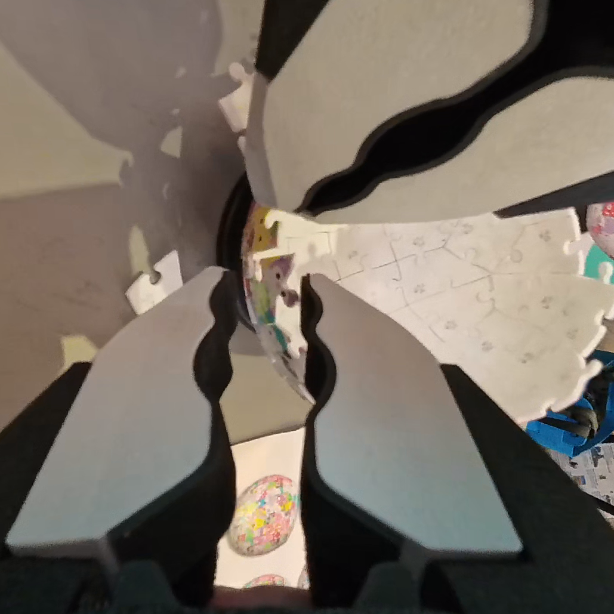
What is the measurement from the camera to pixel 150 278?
18.4 centimetres

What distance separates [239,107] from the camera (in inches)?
7.25

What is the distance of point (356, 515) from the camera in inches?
2.62

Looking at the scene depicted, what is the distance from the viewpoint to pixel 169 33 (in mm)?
172

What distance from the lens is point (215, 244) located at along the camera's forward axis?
20.1 centimetres

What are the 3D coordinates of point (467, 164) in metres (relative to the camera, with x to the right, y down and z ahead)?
(0.030, -0.027, 0.096)

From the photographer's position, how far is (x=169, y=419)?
78 millimetres

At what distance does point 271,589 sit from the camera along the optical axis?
0.255 meters

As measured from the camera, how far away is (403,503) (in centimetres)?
6.9

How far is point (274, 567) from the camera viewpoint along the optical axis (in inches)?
10.26

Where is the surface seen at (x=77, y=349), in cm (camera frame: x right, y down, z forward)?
(-8.5, 1.6, 17.0)
